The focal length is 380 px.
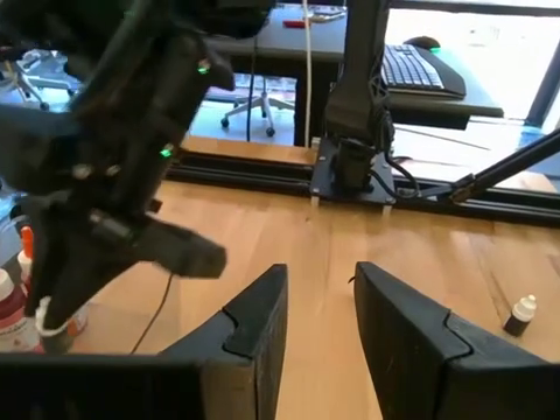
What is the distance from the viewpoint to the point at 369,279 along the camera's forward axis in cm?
9.2

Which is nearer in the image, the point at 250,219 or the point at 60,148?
the point at 60,148

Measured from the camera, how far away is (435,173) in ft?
2.038

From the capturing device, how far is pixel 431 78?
2.652 feet

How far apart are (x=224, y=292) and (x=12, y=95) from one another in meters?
3.279

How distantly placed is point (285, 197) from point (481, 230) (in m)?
0.281

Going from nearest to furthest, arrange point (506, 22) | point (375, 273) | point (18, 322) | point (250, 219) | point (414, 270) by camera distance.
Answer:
point (375, 273), point (18, 322), point (414, 270), point (250, 219), point (506, 22)

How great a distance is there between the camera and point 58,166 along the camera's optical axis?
194 mm

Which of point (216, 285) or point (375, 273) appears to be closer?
point (375, 273)

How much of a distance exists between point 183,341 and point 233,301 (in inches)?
0.67

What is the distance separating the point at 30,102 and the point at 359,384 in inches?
127.88

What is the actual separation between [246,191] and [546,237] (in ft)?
1.403

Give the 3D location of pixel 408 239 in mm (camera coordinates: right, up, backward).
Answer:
(172, -40, -505)

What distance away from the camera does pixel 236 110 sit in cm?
272.2

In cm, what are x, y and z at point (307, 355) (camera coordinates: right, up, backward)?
(2.6, -13.8, -35.8)

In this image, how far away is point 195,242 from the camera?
0.716 ft

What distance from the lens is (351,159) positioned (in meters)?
0.535

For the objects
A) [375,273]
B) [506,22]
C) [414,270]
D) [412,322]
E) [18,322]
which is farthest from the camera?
[506,22]

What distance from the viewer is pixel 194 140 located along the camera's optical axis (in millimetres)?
710

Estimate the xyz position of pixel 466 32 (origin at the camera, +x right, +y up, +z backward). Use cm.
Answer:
(124.3, 118.9, -252.7)

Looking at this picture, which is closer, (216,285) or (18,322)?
(18,322)

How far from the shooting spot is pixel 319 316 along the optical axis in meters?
0.396

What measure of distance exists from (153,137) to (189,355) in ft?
0.565
